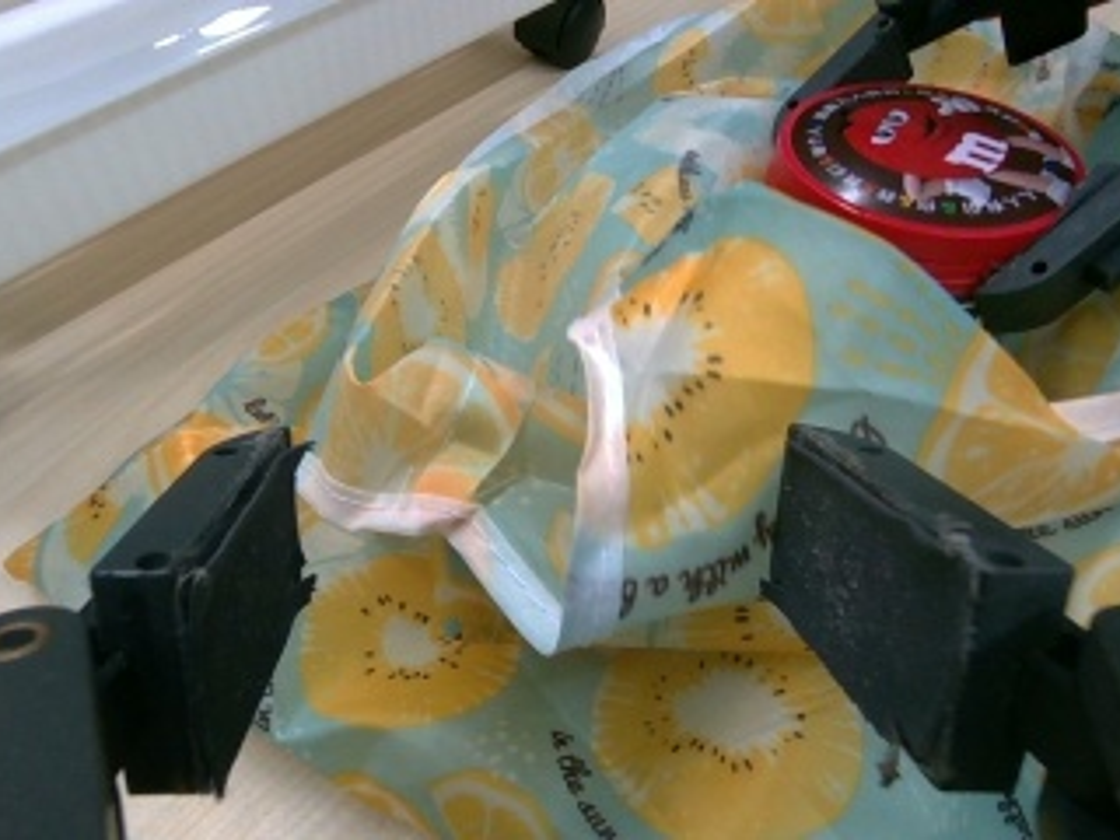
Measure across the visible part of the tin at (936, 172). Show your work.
Actual span ≈ 6.1 cm
Opposite edges: (812, 97), (1042, 236)
Apparent span = √((1042 - 812)² + (236 - 97)²) = 269 px
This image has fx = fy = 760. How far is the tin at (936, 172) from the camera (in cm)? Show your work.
Distance from the camera = focal length · actual span / apparent span = 760 · 6.1 / 269 = 17.2 cm
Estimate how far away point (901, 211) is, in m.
0.16
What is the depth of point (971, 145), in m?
0.17
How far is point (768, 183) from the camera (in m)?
0.18
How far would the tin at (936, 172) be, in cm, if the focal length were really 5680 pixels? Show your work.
Distance from the camera = focal length · actual span / apparent span = 5680 · 6.1 / 269 = 128.8 cm
